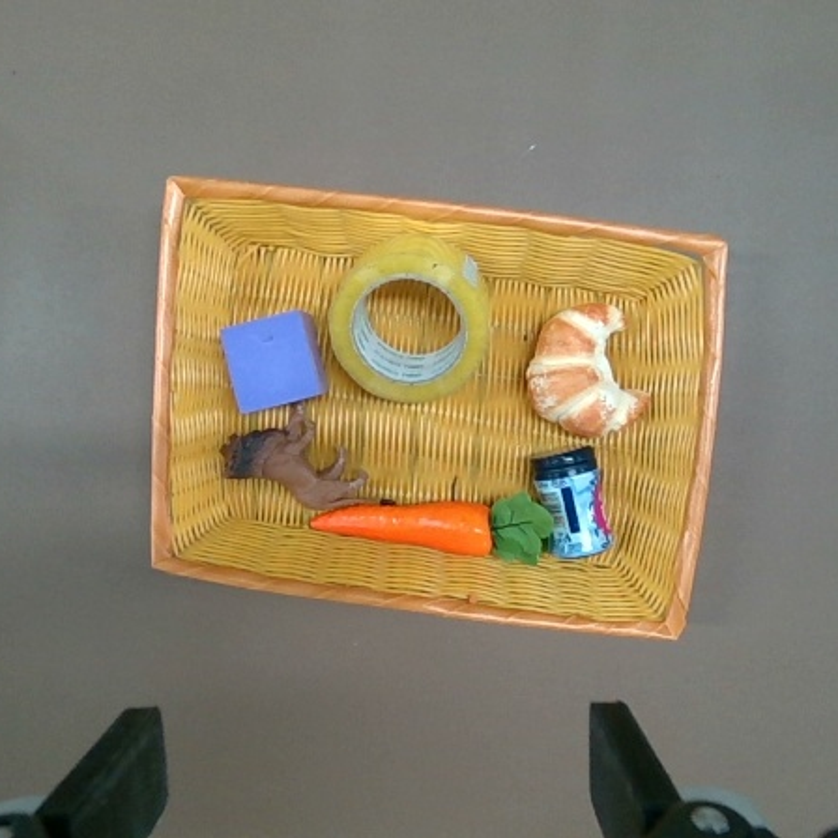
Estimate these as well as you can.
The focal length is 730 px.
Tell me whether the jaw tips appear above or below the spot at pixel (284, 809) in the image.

above

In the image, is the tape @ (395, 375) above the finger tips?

yes

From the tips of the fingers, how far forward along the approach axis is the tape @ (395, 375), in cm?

~37.2 cm

